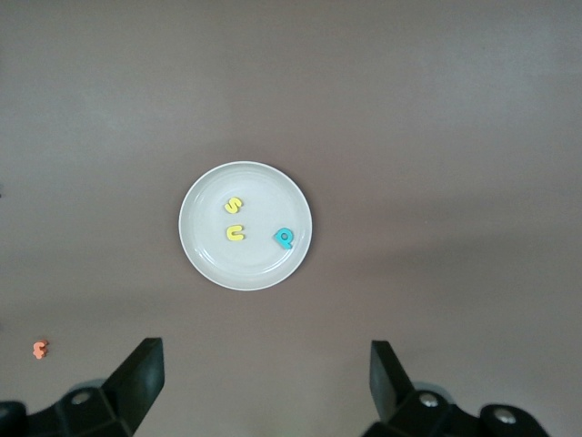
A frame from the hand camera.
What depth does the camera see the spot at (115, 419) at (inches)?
3.9 inches
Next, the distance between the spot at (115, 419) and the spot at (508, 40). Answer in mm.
622 millimeters
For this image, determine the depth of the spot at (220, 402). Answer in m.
0.613 meters
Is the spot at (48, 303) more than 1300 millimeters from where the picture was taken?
no
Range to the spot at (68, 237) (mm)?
550 millimeters
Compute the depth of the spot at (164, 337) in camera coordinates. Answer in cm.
58.7 centimeters
